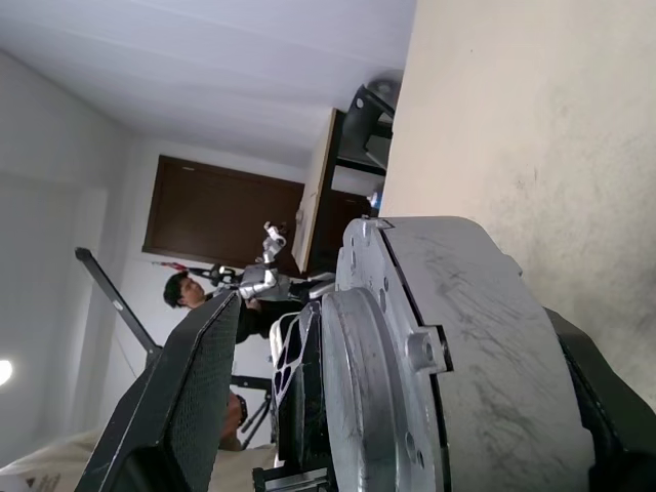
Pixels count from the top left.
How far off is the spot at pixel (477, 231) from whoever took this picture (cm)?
8.6 cm
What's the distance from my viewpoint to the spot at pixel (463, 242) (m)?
0.082 m
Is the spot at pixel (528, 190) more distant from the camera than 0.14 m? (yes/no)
yes
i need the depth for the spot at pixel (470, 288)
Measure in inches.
2.8 in
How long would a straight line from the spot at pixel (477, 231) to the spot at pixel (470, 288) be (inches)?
0.7 in
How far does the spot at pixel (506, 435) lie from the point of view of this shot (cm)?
6.2 cm
